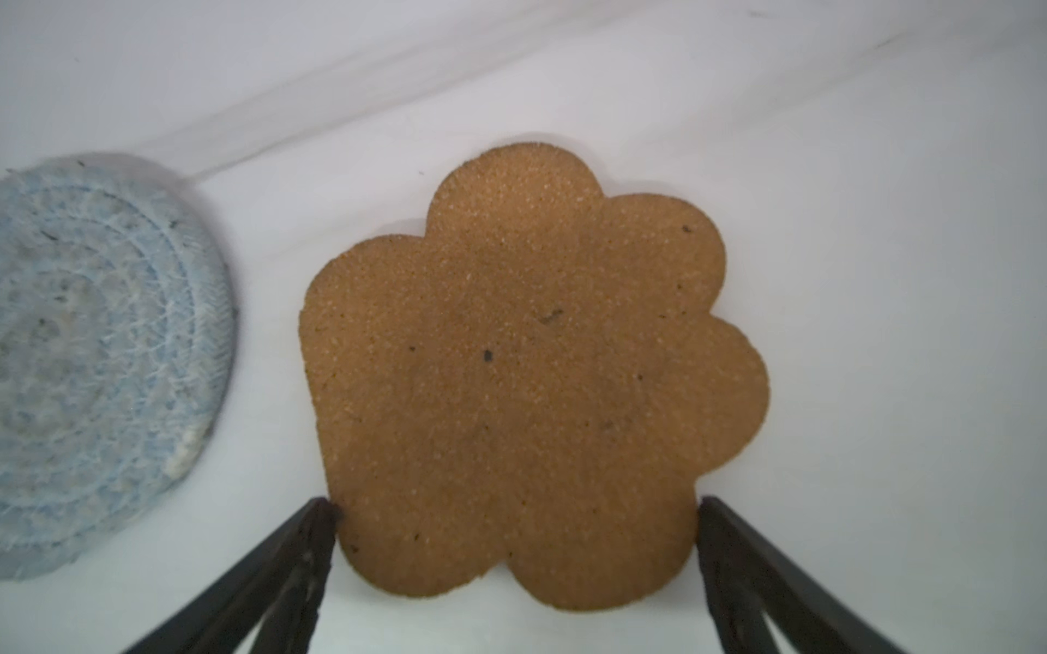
> What distance is the tan flower coaster from the camera at? (Unit: cm)
9.6 cm
> For a 20 cm opening, is the tan flower coaster narrow enough? True or false?
true
